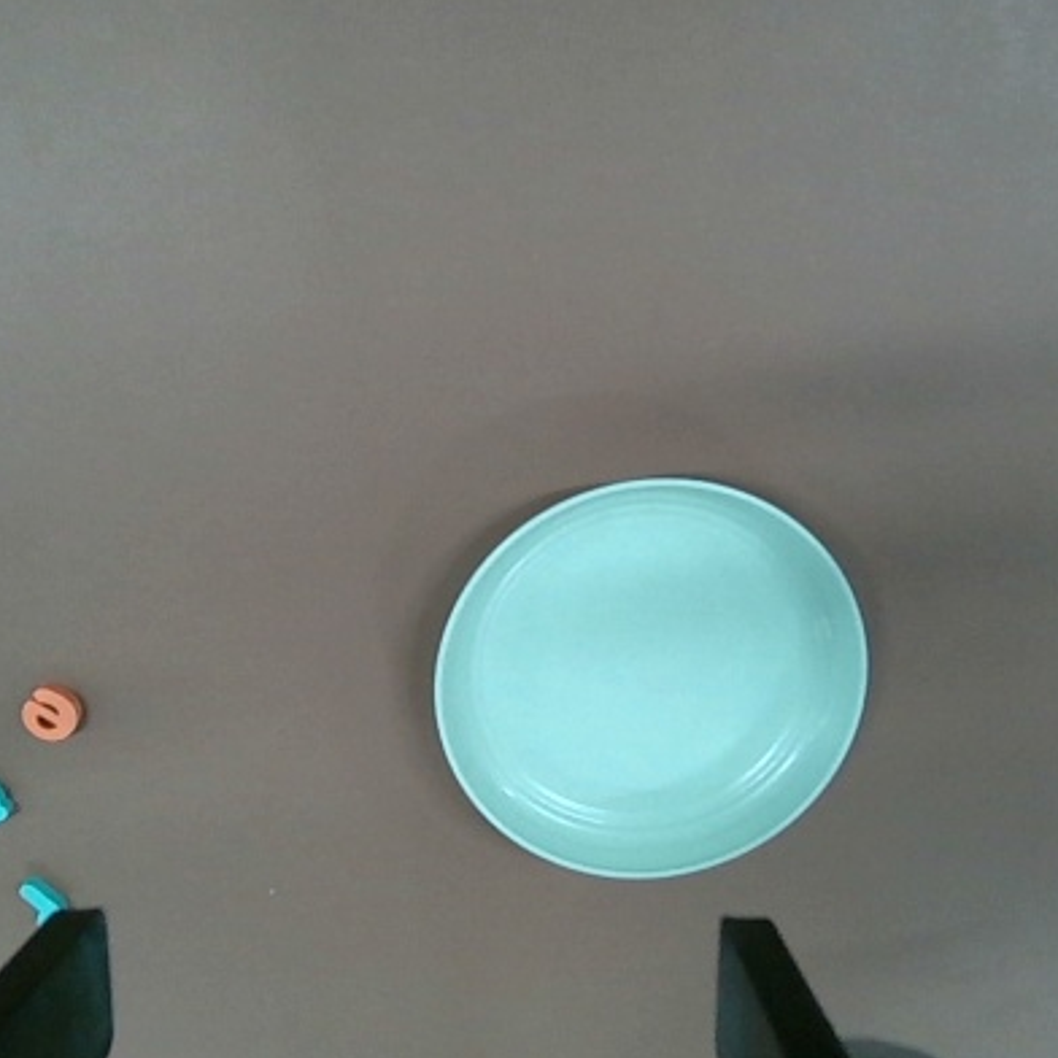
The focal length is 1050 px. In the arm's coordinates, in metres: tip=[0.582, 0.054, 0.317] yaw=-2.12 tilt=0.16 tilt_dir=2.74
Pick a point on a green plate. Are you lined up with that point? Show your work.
Green plate: pixel (657, 651)
Going straight down, the gripper lands at: (443, 503)
Gap right in the picture: about 0.099 m
Gap up in the picture: about -0.073 m
Picture right, in the arm's axes = (cos(yaw), sin(yaw)) = (cos(-2.12), sin(-2.12)) = (-0.522, -0.853)
Picture up, in the arm's axes = (-sin(yaw), cos(yaw)) = (0.853, -0.522)
Move = gap right * picture right + gap up * picture up = 0.099 * (-0.522, -0.853) + (-0.073) * (0.853, -0.522) = (-0.114, -0.046) m
New position = tip + move = (0.582, 0.054) + (-0.114, -0.046) = (0.468, 0.008) m
Length of the move = sqrt((-0.114)^2 + (-0.046)^2) = 0.123 m
Lined up (within 0.02 m)? 0.123 >= 0.02, so no
